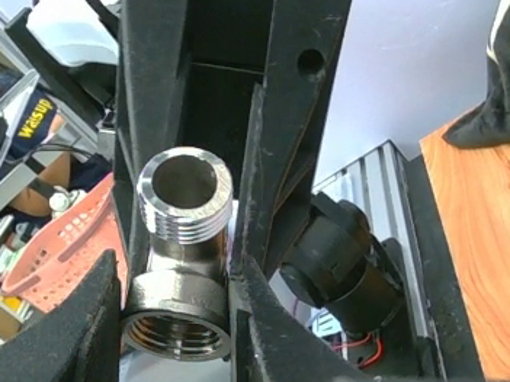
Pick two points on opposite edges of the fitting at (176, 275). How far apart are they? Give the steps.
True span ~ 4.5 cm
Opposite edges: (176, 359), (178, 148)
Span in pixels = sqrt((178 - 176)**2 + (359 - 148)**2) = 211 px
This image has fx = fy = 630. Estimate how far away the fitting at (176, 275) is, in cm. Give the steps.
Distance from the camera = focal length * true span / span in pixels = 630 * 4.5 / 211 = 13.4 cm
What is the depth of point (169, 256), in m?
0.133
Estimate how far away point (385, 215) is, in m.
0.741
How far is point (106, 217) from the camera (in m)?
0.965
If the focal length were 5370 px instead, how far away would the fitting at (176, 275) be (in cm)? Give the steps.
Distance from the camera = focal length * true span / span in pixels = 5370 * 4.5 / 211 = 114.5 cm
